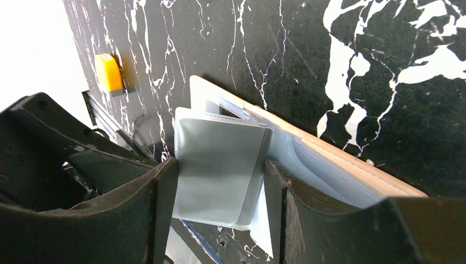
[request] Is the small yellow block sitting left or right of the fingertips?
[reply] Left
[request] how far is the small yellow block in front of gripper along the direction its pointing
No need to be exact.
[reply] About 7 inches
